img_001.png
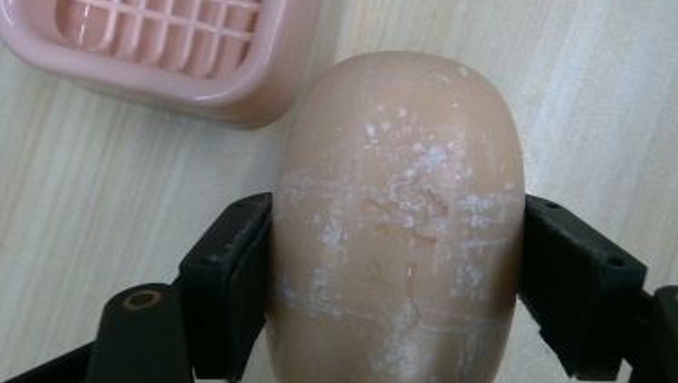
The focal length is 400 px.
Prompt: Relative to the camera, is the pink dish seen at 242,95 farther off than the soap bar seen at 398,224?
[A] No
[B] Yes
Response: B

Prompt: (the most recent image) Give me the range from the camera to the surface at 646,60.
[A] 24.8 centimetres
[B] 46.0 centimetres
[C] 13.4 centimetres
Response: C

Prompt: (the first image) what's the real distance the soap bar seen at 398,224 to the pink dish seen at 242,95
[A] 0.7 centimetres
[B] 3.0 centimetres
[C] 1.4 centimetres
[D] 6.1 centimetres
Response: D

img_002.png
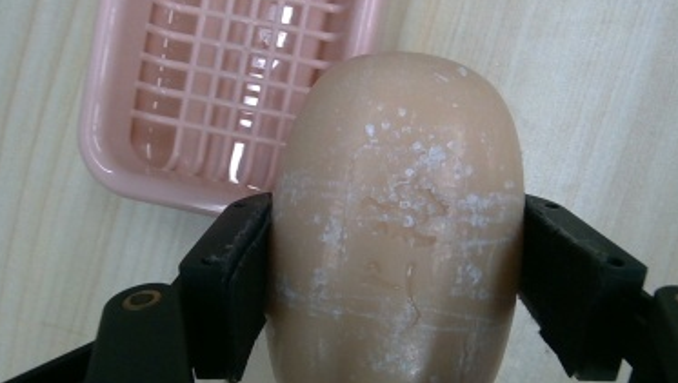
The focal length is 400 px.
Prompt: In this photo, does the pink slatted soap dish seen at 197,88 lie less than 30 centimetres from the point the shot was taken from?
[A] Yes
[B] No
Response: A

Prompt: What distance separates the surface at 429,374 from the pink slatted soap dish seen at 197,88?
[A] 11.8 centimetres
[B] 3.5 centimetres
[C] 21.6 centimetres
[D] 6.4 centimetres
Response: A

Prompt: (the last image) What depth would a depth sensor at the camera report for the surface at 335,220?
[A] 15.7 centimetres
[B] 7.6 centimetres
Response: B

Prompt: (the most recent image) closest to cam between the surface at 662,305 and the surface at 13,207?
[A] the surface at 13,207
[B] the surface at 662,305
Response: B

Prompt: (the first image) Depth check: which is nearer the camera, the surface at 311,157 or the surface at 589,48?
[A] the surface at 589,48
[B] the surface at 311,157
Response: B

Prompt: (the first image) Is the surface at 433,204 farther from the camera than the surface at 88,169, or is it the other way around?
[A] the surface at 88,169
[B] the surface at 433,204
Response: A

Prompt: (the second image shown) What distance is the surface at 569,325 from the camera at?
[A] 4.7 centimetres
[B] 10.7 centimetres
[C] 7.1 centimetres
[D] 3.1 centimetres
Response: C

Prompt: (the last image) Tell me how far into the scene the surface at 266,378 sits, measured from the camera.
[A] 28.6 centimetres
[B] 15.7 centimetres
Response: B

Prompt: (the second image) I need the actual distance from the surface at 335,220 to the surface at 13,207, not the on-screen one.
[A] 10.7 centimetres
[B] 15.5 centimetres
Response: B

